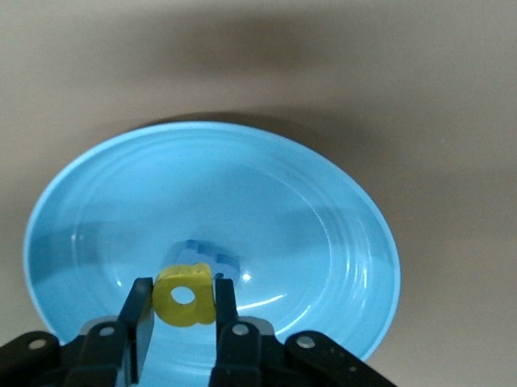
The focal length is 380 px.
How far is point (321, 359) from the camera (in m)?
0.101
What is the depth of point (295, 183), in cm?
18.5
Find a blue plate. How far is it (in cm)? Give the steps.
Pixel: (239, 193)
Edge pixels: (28, 226), (395, 246)
Span in pixels = sqrt((395 - 28)^2 + (246 - 226)^2) = 368 px
True span: about 18.0 cm
Depth = focal length * true span / span in pixels = 380 * 18.0 / 368 = 18.6 cm
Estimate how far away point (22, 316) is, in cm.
25.8
